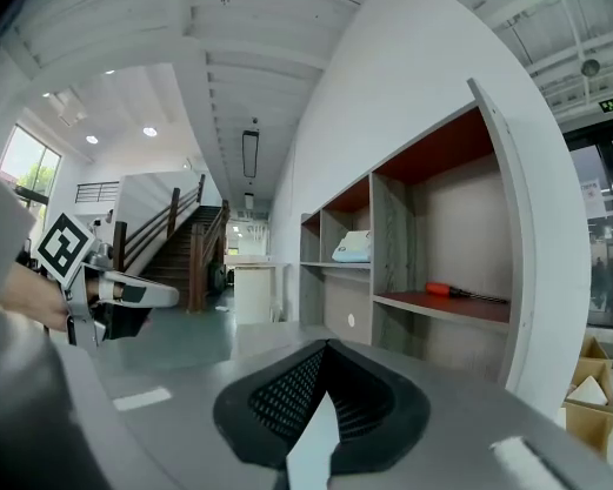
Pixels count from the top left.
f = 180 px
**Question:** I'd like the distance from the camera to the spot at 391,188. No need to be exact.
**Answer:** 37 cm.

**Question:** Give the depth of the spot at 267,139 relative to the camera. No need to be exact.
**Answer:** 246 cm.

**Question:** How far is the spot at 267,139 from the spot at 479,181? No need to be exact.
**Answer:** 281 cm.

